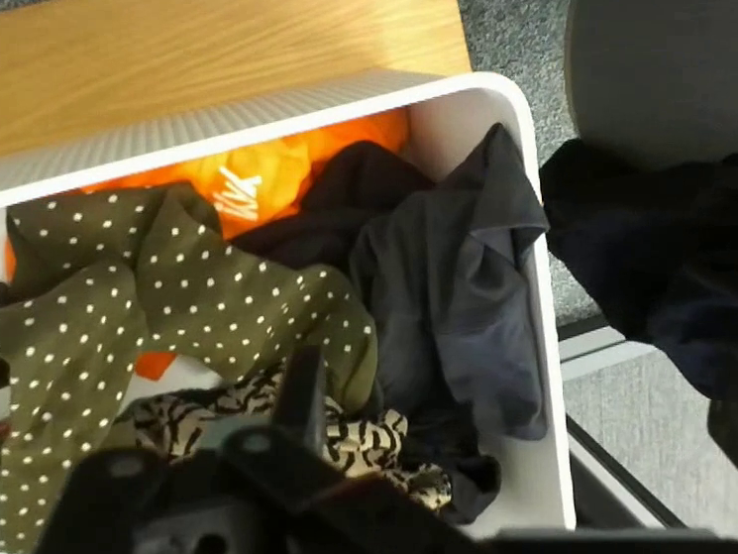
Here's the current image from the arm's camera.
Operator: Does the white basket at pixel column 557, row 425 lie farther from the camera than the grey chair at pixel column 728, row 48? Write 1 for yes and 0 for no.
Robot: 0
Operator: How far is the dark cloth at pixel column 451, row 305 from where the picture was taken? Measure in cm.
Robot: About 36.1 cm.
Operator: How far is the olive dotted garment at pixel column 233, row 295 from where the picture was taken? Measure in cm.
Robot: About 38.3 cm from the camera.
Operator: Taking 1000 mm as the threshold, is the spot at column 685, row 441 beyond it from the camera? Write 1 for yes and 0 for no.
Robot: 1
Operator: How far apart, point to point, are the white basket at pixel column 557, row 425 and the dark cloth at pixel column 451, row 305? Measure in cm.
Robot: Straight line: 8.4 cm.
